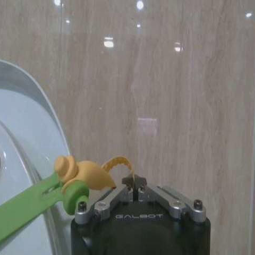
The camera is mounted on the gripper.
point (x=98, y=140) z distance from camera = 17 in
estimated depth of point (x=249, y=95) = 17 in
depth reading for point (x=237, y=209) = 17 in
depth to point (x=191, y=105) = 17 in
distance camera to point (x=137, y=27) = 17 in
point (x=213, y=114) observed depth = 17 in
viewer distance to point (x=176, y=209) = 5 in
